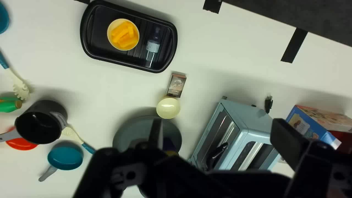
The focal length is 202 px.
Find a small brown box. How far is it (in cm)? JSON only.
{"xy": [176, 85], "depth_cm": 65.7}
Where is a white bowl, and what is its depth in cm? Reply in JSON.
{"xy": [116, 24], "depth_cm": 53.1}
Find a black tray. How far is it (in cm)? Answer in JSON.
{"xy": [96, 36], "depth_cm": 55.1}
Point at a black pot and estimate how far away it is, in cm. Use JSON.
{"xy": [40, 126], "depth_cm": 63.8}
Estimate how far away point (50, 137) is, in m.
0.62
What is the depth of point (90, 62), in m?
0.59
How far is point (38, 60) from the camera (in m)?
0.56
